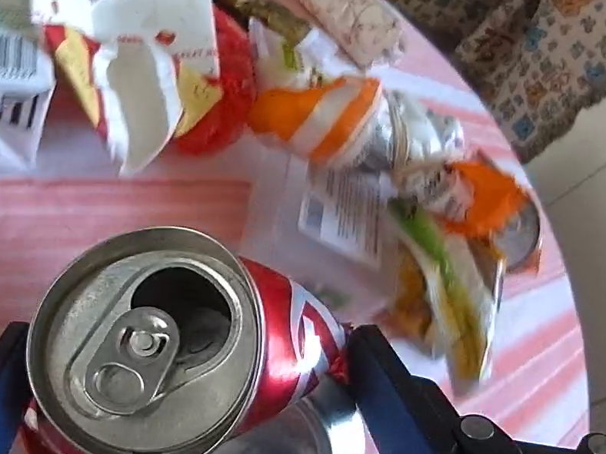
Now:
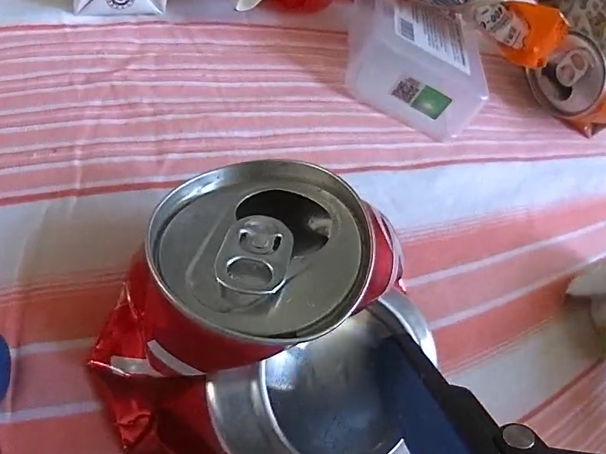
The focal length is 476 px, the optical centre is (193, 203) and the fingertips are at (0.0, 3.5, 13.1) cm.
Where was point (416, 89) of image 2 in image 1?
[312, 286]
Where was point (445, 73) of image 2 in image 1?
[349, 274]
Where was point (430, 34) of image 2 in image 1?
[342, 216]
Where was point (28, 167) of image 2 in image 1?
out of view
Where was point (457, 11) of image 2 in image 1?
[381, 172]
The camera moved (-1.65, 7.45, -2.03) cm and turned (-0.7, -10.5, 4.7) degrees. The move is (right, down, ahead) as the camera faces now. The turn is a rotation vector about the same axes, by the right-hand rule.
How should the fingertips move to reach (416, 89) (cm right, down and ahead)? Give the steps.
Same point in image 1: (312, 286)
Lens distortion: too large to triangulate
Depth ~ 18.4 cm
Right of the camera ~ 9.6 cm
Down from the camera ~ -4.9 cm
Offset = (right, down, depth) - fingertips = (9.6, -4.9, 18.4) - (0.0, 3.5, 13.1) = (9.6, -8.4, 5.3) cm
Between the fingers? no
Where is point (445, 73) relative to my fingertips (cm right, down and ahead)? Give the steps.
Same point in image 1: (349, 274)
Lens distortion: too large to triangulate
Depth ~ 17.6 cm
Right of the camera ~ 10.7 cm
Down from the camera ~ -5.5 cm
Offset = (right, down, depth) - fingertips = (10.7, -5.5, 17.6) - (0.0, 3.5, 13.1) = (10.7, -9.0, 4.5) cm
Between the fingers? no
